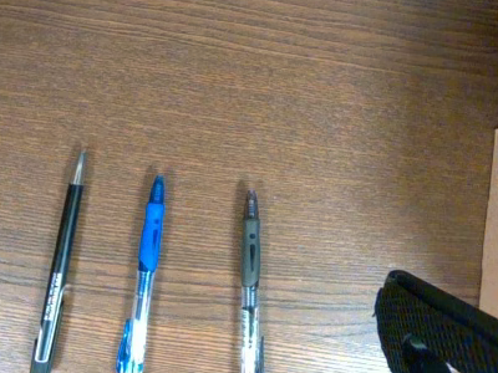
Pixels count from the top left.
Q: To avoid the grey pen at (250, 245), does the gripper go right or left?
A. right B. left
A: B
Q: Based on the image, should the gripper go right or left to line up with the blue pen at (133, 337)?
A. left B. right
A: A
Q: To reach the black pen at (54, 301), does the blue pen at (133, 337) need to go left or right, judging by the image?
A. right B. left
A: B
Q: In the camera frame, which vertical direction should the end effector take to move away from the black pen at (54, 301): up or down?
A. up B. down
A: A
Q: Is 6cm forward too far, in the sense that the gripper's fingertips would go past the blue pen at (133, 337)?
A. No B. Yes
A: A
